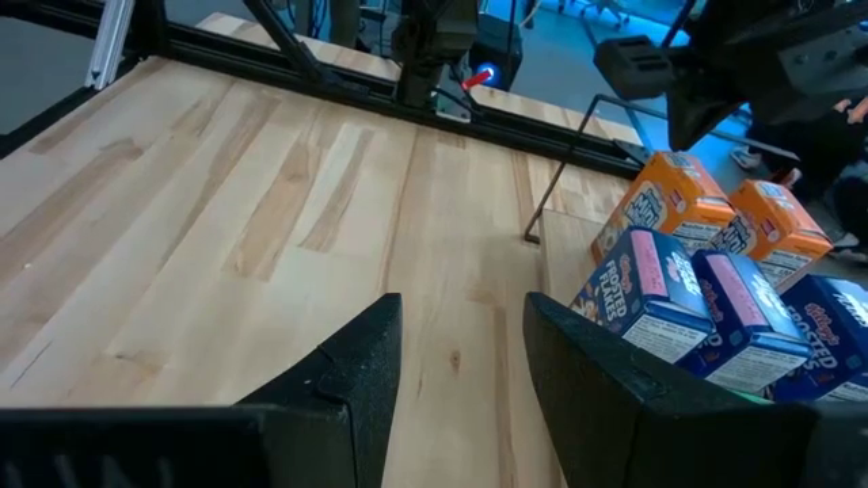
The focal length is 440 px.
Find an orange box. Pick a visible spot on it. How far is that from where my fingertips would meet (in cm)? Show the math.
Where the fingertips would meet: at (475, 316), depth ≈ 10.9 cm
Orange box: at (773, 232), depth ≈ 34.0 cm
Ahead = object depth - fingertip depth = 34.0 - 10.9 = 23.1 cm
Right of the fingertips ≈ 25.5 cm
Down from the fingertips ≈ -2.6 cm
Distance = √(ahead² + right² + down²) = √(23.1² + 25.5² + (-2.6)²) = 34.5 cm
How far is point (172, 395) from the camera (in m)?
0.30
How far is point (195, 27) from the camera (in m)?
0.64
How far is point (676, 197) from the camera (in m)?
0.34
